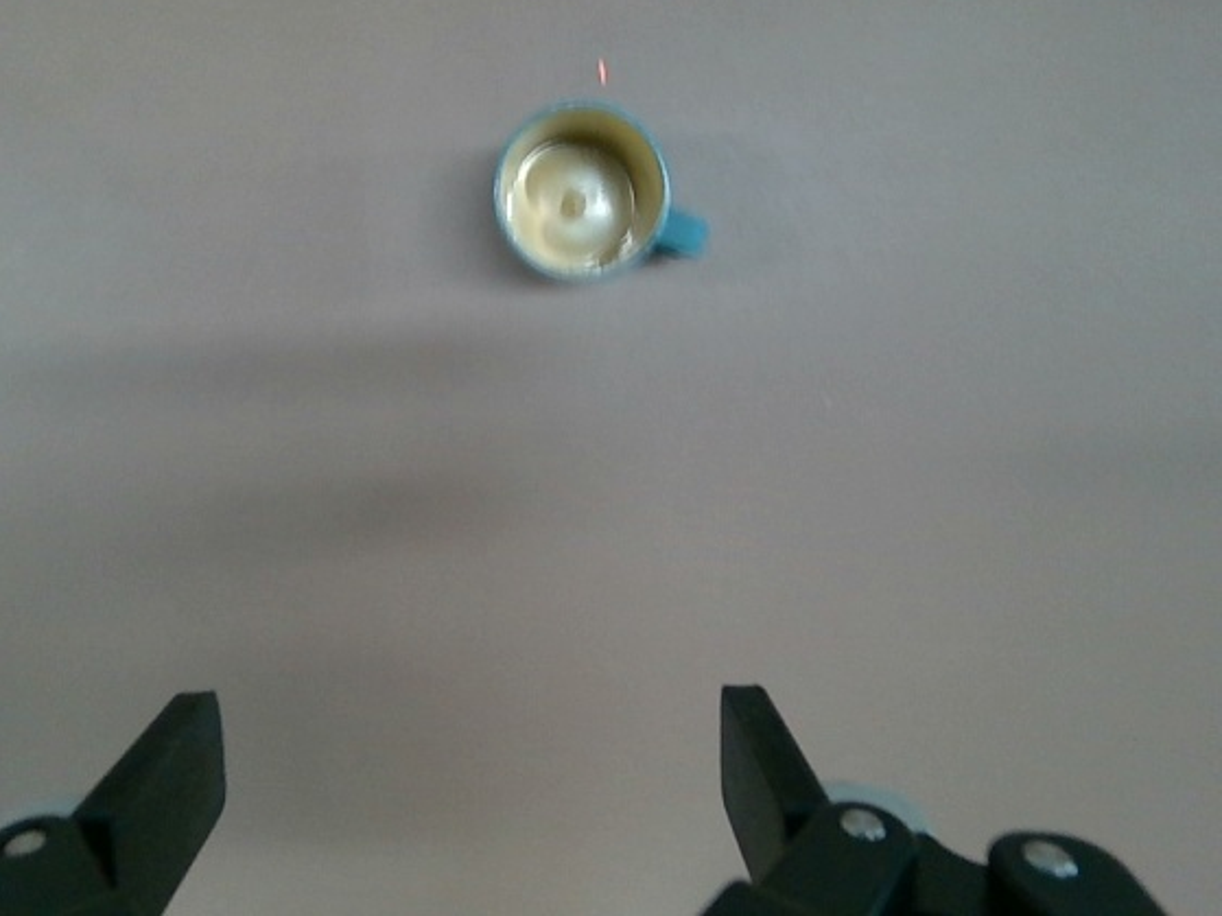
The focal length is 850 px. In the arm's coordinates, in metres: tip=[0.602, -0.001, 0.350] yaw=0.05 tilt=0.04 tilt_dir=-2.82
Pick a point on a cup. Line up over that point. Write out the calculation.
Cup: pixel (582, 206)
Where the gripper would land: (528, 420)
Offset right in the picture ≈ 0.033 m
Offset up in the picture ≈ 0.125 m
Picture right, in the arm's axes = (cos(yaw), sin(yaw)) = (cos(0.05), sin(0.05)) = (0.999, 0.050)
Picture up, in the arm's axes = (-sin(yaw), cos(yaw)) = (-0.050, 0.999)
Move = offset right × picture right + offset up × picture up = 0.033 × (0.999, 0.050) + 0.125 × (-0.050, 0.999) = (0.027, 0.127) m
Goal = tip + move = (0.602, -0.001) + (0.027, 0.127) = (0.629, 0.126) m
Length of the move = √(0.027² + 0.127²) = 0.130 m
Lined up to begin with (within 0.02 m)? 0.130 ≥ 0.02, so no
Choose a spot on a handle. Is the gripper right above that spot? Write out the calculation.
Handle: pixel (685, 232)
Where the gripper would land: (528, 420)
Offset right in the picture ≈ 0.089 m
Offset up in the picture ≈ 0.108 m
Picture right, in the arm's axes = (cos(yaw), sin(yaw)) = (cos(0.05), sin(0.05)) = (0.999, 0.050)
Picture up, in the arm's axes = (-sin(yaw), cos(yaw)) = (-0.050, 0.999)
Move = offset right × picture right + offset up × picture up = 0.089 × (0.999, 0.050) + 0.108 × (-0.050, 0.999) = (0.084, 0.112) m
Goal = tip + move = (0.602, -0.001) + (0.084, 0.112) = (0.686, 0.111) m
Length of the move = √(0.084² + 0.112²) = 0.140 m
Lined up (within 0.02 m)? 0.140 ≥ 0.02, so no
